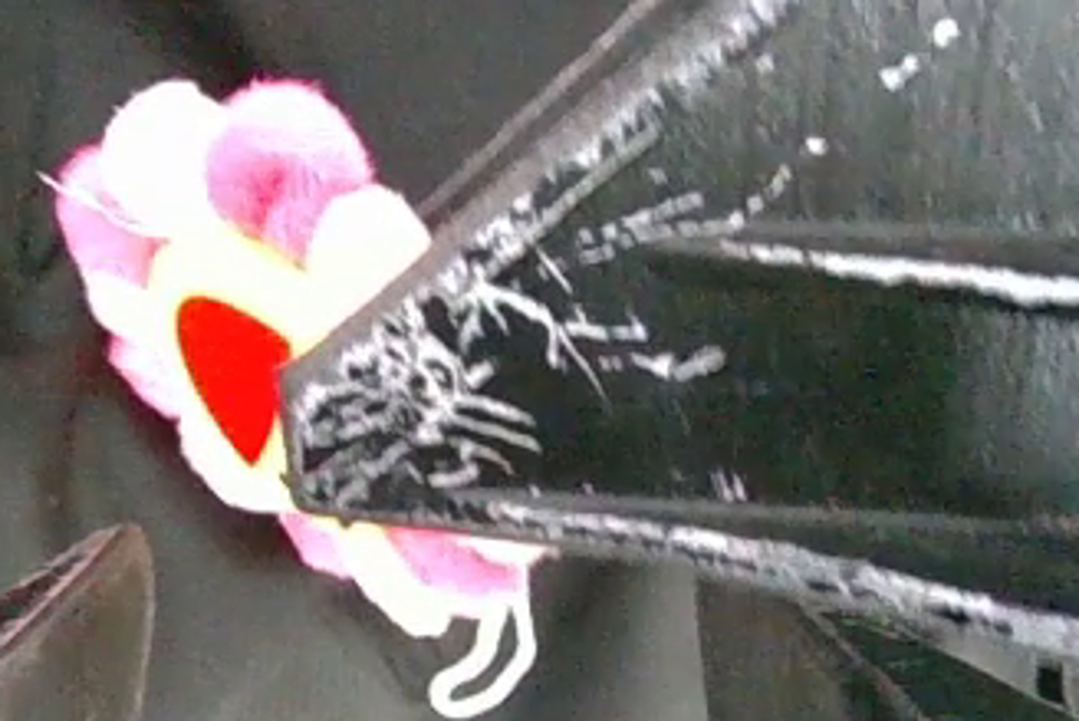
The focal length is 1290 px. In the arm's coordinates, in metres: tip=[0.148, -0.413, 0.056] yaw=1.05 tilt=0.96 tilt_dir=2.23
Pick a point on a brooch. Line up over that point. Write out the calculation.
Brooch: at (228, 311)
Going straight down, the gripper lands at: (303, 530)
Gap right in the image ≈ -0.023 m
Gap up in the image ≈ 0.028 m
Image right, in the arm's axes = (cos(yaw), sin(yaw)) = (cos(1.05), sin(1.05)) = (0.498, 0.867)
Image up, in the arm's axes = (-sin(yaw), cos(yaw)) = (-0.867, 0.498)
Move = gap right * image right + gap up * image up = -0.023 * (0.498, 0.867) + 0.028 * (-0.867, 0.498) = (-0.036, -0.006) m
Goal = tip + move = (0.148, -0.413) + (-0.036, -0.006) = (0.112, -0.419) m
Distance to move = sqrt((-0.036)^2 + (-0.006)^2) = 0.036 m
Already lined up (within 0.02 m)? 0.036 >= 0.02, so no
